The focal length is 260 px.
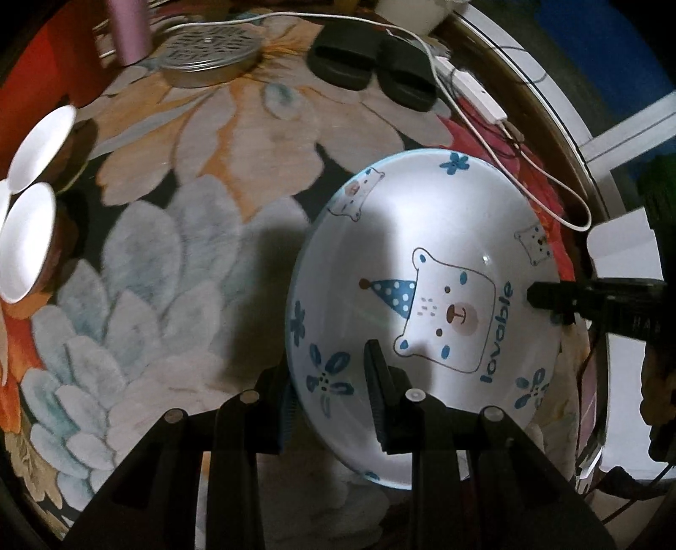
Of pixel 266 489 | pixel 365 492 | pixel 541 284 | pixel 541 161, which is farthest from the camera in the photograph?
pixel 541 161

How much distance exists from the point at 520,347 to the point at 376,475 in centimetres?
13.1

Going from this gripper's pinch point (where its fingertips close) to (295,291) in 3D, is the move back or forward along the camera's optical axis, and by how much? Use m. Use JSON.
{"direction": "back", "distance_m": 0.036}

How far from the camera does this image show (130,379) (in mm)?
149

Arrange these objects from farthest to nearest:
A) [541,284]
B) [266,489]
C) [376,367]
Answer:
[266,489]
[541,284]
[376,367]

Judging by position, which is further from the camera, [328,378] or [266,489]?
[266,489]

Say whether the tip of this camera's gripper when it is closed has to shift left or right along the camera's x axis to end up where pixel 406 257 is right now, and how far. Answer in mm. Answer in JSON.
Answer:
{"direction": "right", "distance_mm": 37}

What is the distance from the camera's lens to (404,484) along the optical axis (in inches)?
3.67

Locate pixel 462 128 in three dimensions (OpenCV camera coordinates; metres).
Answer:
(0.203, -0.249, 0.333)

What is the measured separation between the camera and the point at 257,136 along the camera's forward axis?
221 mm

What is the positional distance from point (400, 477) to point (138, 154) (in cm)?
32.6

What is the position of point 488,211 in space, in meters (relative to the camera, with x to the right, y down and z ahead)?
(0.096, -0.045, 0.141)

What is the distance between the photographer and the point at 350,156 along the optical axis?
24.8cm

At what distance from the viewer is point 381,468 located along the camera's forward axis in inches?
3.75

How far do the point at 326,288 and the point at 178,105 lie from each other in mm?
276

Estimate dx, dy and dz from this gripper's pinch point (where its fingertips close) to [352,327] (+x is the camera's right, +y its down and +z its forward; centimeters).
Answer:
(0.8, -1.3, -0.6)

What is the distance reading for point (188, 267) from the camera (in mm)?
182

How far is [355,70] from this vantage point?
10.53 inches

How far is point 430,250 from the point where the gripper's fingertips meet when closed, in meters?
0.076

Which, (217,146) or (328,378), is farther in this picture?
(217,146)

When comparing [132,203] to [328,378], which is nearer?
[328,378]

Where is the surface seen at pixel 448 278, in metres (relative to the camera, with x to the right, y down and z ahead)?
(0.065, -0.002, 0.143)

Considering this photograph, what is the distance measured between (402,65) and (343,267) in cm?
34.2

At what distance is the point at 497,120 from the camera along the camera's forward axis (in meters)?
0.356

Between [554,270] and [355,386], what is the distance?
157 millimetres

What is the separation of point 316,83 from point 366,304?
29.6 centimetres

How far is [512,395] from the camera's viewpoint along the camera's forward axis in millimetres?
137
